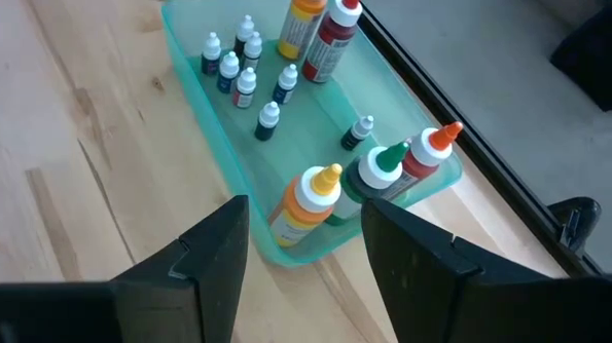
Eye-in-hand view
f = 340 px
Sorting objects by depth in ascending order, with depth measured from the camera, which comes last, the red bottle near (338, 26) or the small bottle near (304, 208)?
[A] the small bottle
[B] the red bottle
B
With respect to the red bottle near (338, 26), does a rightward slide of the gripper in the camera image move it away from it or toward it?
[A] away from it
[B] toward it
B
